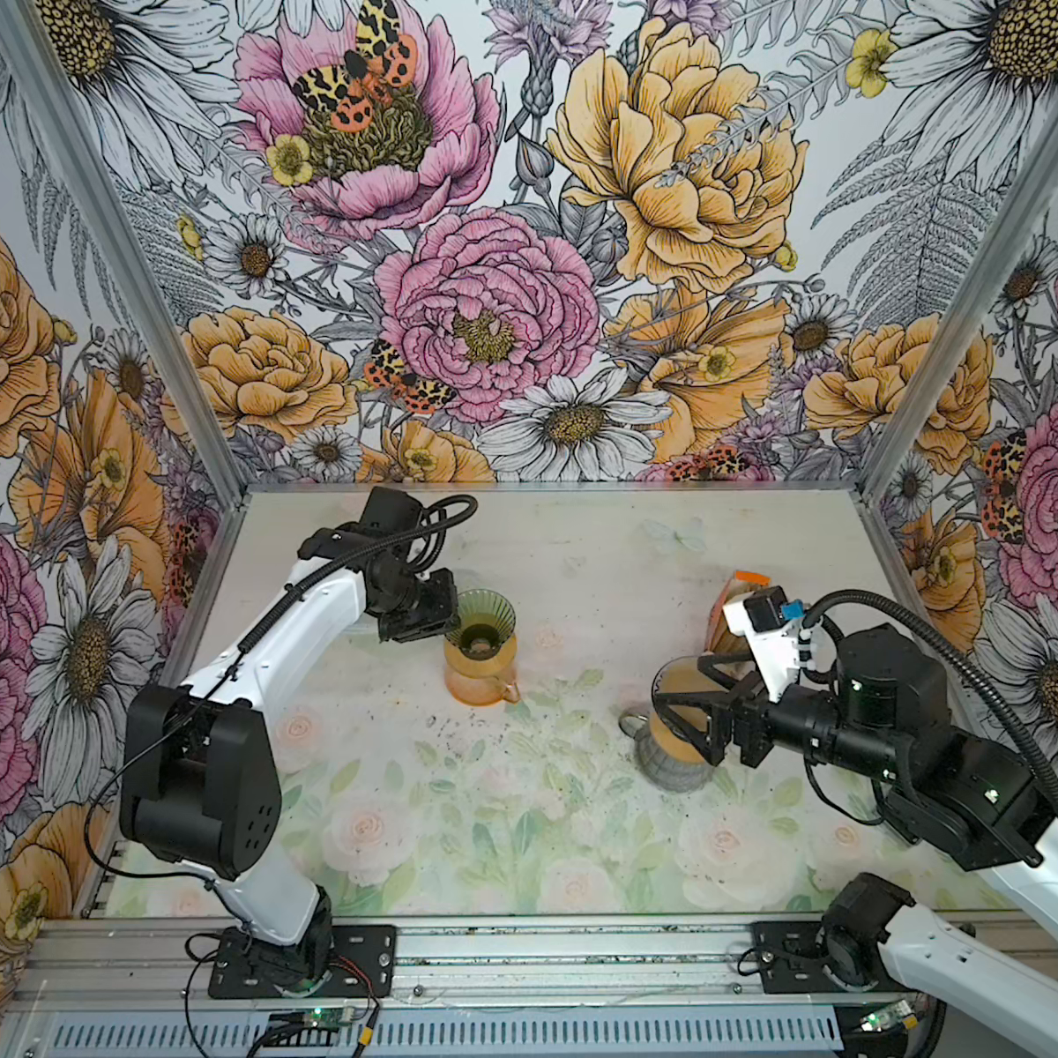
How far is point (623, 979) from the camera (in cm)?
74.3
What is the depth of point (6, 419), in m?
0.736
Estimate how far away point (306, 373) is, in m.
1.103
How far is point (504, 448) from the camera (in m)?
1.222
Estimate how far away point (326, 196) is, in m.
0.897
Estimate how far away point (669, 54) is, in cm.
78.7
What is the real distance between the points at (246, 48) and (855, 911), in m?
1.150
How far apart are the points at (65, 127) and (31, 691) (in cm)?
66.7
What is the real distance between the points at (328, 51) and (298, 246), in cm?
24.5
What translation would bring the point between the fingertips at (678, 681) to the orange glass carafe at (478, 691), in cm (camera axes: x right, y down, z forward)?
-22.0, 7.3, 29.4
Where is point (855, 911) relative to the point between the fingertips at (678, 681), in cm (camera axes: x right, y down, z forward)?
17.7, 22.9, 0.1
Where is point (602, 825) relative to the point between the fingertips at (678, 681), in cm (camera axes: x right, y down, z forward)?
-5.4, 22.1, 18.7
